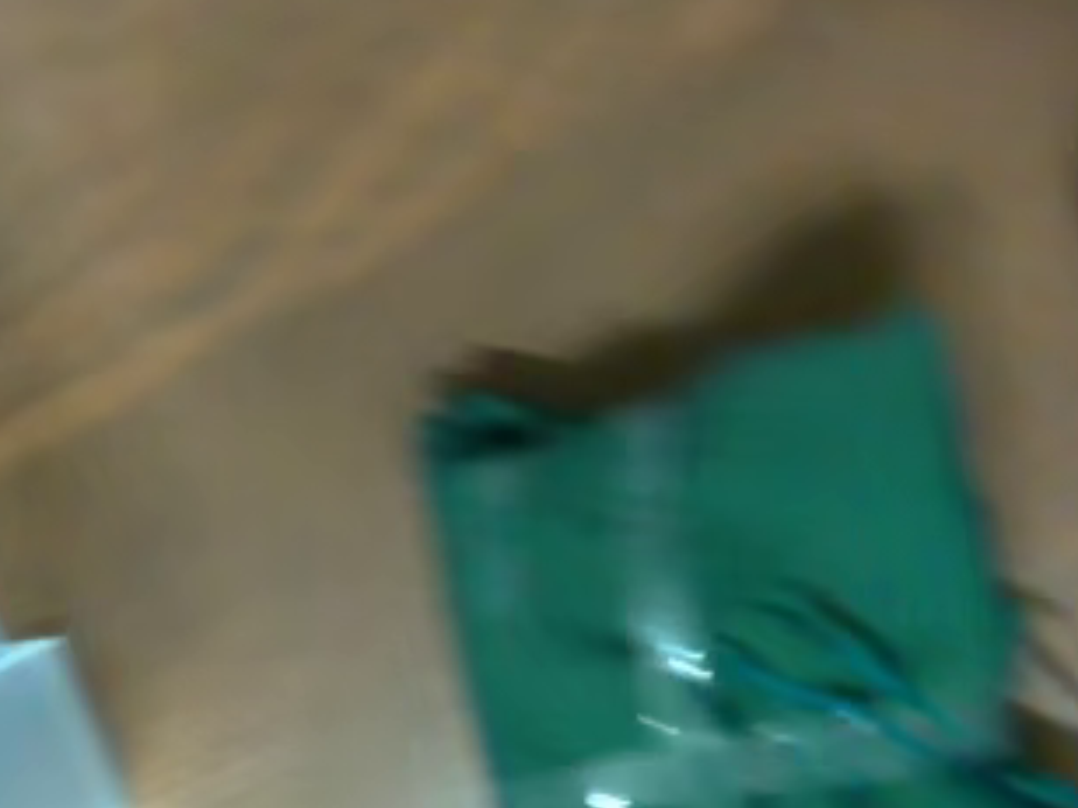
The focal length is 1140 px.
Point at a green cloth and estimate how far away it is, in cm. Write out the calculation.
Location: (810, 505)
Edges: (495, 767), (1009, 680)
Apparent span = √((1009 − 495)² + (767 − 680)²) = 521 px
Actual span ≈ 11.7 cm
Distance = focal length × actual span / apparent span = 1140 × 11.7 / 521 = 25.6 cm
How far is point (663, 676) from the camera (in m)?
0.26
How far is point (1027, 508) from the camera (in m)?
0.26
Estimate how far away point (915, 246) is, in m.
0.26
